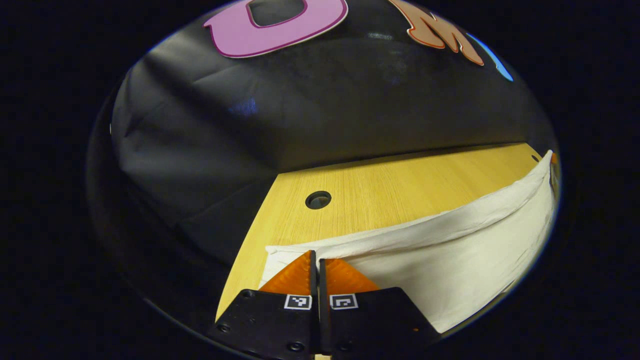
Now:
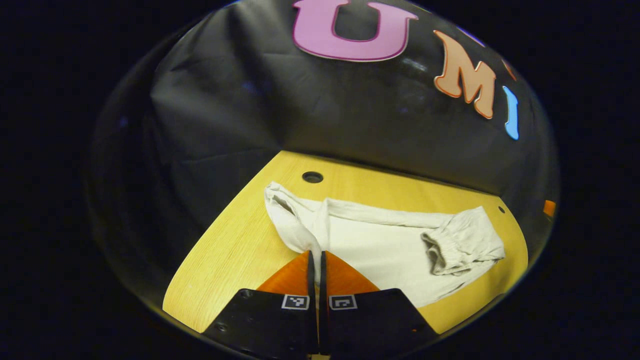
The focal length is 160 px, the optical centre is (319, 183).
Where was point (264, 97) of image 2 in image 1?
[244, 134]
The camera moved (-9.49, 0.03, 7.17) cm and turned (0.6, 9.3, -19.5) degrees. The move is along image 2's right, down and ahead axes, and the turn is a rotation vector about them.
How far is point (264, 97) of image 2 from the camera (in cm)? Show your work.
In image 1: (244, 134)
Lens distortion: too large to triangulate
Depth by eye ≈ 36.5 cm
